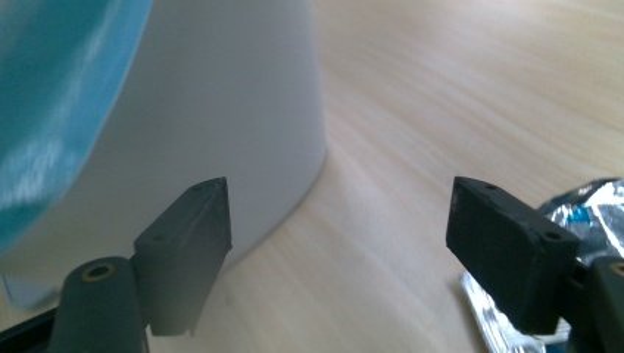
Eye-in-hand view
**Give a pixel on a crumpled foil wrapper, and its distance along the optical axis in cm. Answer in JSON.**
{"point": [589, 214], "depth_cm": 16.9}

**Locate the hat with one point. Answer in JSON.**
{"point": null}

